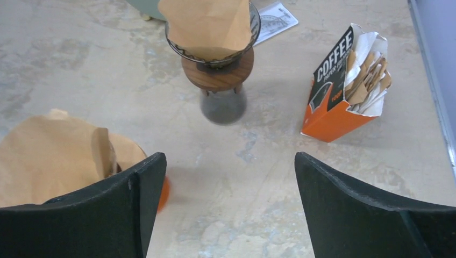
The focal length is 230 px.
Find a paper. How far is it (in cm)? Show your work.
Pixel: (208, 22)
Edge pixels: (169, 30), (250, 30)
Apparent span = 250 − 169 = 81 px
Physical span ≈ 8.3 cm
Depth = focal length × physical span ÷ apparent span = 230 × 8.3 ÷ 81 = 23.6 cm
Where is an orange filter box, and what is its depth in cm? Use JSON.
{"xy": [331, 119], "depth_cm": 34.3}
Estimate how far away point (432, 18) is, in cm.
52.4
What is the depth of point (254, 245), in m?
0.36
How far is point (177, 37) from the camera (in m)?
0.24
